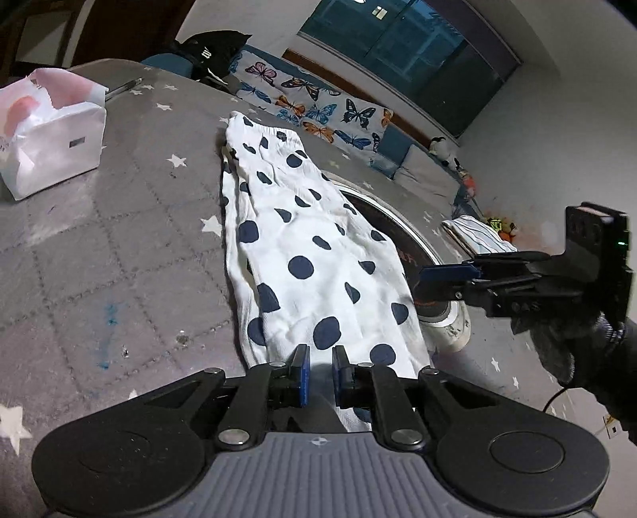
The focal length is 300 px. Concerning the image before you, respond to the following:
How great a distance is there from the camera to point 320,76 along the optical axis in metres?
1.891

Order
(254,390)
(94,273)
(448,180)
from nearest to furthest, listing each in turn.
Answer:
1. (254,390)
2. (94,273)
3. (448,180)

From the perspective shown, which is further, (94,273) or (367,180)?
(367,180)

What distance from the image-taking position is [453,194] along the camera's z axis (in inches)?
88.02

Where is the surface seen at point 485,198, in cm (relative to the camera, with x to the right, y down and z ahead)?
(150.6, -74.1, 235.7)

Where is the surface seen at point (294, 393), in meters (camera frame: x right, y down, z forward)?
(-0.010, 0.040, 0.099)

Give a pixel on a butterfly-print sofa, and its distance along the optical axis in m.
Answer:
[319,108], 1.686 m

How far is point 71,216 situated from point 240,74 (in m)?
1.791

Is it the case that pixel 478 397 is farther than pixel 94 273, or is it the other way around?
pixel 94 273

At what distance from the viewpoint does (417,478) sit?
0.045 m

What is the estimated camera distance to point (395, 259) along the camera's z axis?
28.5 cm

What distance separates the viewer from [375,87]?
7.243ft

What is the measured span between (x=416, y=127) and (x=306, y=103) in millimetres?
1209

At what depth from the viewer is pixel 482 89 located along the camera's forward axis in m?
2.396

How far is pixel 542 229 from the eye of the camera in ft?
5.872

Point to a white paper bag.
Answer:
(52, 148)

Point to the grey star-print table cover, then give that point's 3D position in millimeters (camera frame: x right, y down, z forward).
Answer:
(120,239), at (-131, -25, 159)

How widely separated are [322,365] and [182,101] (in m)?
0.437

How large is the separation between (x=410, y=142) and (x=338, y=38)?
1.243 meters

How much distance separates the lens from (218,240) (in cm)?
21.4

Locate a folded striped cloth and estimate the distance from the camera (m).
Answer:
(478, 235), 0.673 m
